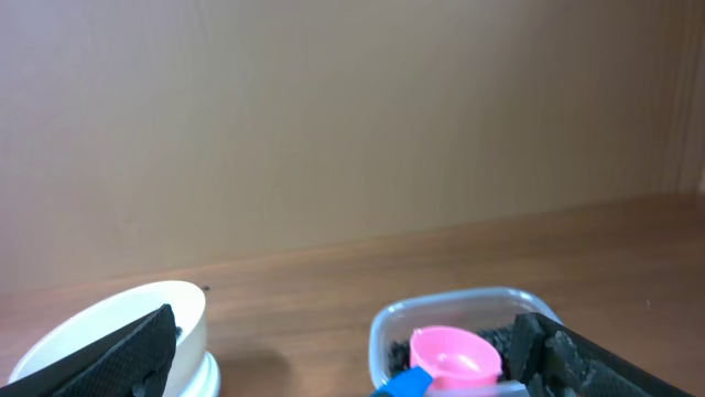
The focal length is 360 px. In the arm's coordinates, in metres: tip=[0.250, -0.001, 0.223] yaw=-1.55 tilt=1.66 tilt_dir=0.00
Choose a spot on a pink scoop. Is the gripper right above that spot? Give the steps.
Pink scoop: pixel (454, 354)
Spot straight below the gripper: below the picture
Offset right in the picture: about 0.060 m
Offset up in the picture: about 0.176 m
Picture right, in the arm's axes = (cos(yaw), sin(yaw)) = (cos(-1.55), sin(-1.55)) = (0.021, -1.000)
Picture up, in the arm's axes = (-sin(yaw), cos(yaw)) = (1.000, 0.021)
Move = offset right * picture right + offset up * picture up = 0.060 * (0.021, -1.000) + 0.176 * (1.000, 0.021) = (0.177, -0.056) m
Goal = tip + move = (0.250, -0.001) + (0.177, -0.056) = (0.427, -0.057) m
Distance to move = sqrt(0.177^2 + (-0.056)^2) = 0.186 m
Lined up (within 0.02 m)? 0.186 >= 0.02, so no
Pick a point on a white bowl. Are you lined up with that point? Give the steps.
White bowl: pixel (194, 375)
Spot straight below the gripper: below the picture
Offset right in the picture: about -0.192 m
Offset up in the picture: about 0.194 m
Picture right, in the arm's axes = (cos(yaw), sin(yaw)) = (cos(-1.55), sin(-1.55)) = (0.021, -1.000)
Picture up, in the arm's axes = (-sin(yaw), cos(yaw)) = (1.000, 0.021)
Move = offset right * picture right + offset up * picture up = -0.192 * (0.021, -1.000) + 0.194 * (1.000, 0.021) = (0.190, 0.196) m
Goal = tip + move = (0.250, -0.001) + (0.190, 0.196) = (0.440, 0.195) m
Distance to move = sqrt(0.190^2 + 0.196^2) = 0.273 m
Lined up (within 0.02 m)? 0.273 >= 0.02, so no
